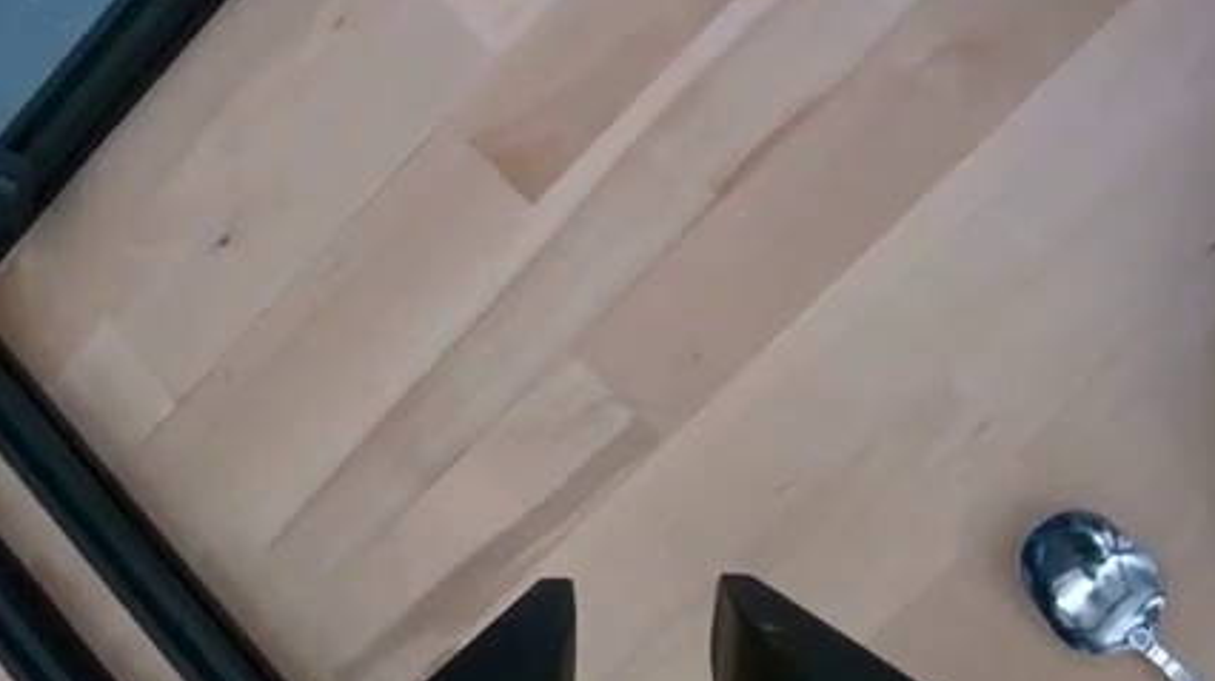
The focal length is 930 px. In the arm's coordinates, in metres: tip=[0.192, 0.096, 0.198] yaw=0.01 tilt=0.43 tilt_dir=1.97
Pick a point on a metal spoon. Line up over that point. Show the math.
Metal spoon: pixel (1093, 582)
Spot straight below the gripper: (690, 548)
Offset right in the picture ≈ 0.124 m
Offset up in the picture ≈ -0.009 m
Picture right, in the arm's axes = (cos(yaw), sin(yaw)) = (cos(0.01), sin(0.01)) = (1.000, 0.010)
Picture up, in the arm's axes = (-sin(yaw), cos(yaw)) = (-0.010, 1.000)
Move = offset right * picture right + offset up * picture up = 0.124 * (1.000, 0.010) + (-0.009) * (-0.010, 1.000) = (0.124, -0.008) m
Goal = tip + move = (0.192, 0.096) + (0.124, -0.008) = (0.316, 0.088) m
Distance to move = sqrt(0.124^2 + (-0.008)^2) = 0.124 m
Lined up to begin with (within 0.02 m)? 0.124 >= 0.02, so no
